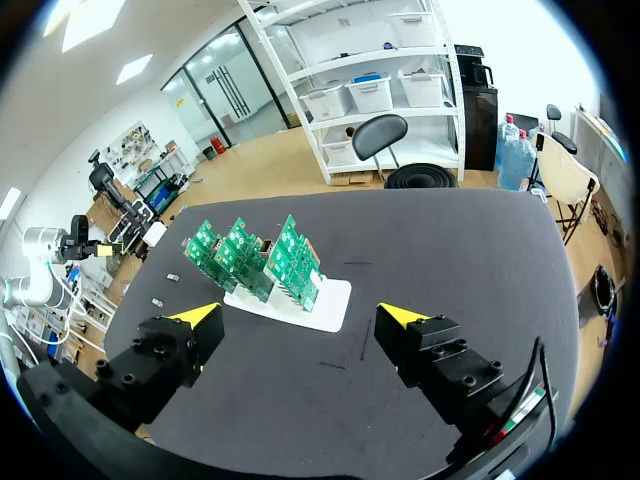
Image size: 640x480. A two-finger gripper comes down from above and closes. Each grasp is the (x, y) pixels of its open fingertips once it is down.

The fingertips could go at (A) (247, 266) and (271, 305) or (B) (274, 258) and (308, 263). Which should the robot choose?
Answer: B

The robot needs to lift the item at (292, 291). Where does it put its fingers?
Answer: [[275, 294], [305, 225]]

